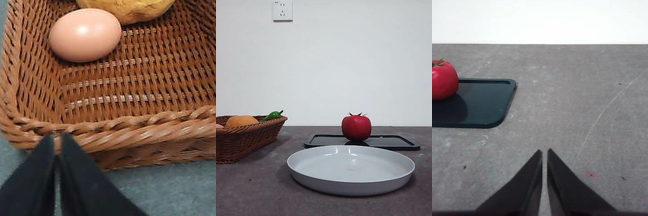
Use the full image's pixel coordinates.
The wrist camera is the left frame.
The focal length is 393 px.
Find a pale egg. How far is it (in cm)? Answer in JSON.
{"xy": [85, 34], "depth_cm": 31.0}
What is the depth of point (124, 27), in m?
0.367
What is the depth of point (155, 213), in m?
0.225
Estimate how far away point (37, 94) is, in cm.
26.9
